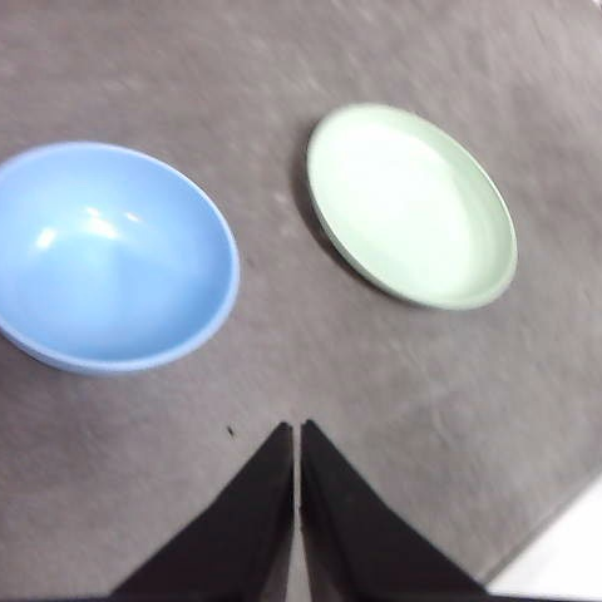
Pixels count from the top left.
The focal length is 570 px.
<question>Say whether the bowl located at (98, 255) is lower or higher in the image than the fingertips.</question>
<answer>higher</answer>
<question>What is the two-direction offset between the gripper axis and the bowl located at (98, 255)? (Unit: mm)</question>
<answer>120 left / 22 down</answer>
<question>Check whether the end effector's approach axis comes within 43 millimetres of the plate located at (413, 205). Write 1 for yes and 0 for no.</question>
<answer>0</answer>
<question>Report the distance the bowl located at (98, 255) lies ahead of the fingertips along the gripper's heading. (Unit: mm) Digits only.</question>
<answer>223</answer>
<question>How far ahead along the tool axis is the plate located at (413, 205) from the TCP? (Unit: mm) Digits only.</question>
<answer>392</answer>
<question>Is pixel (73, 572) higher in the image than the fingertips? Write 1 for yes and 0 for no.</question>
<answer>0</answer>
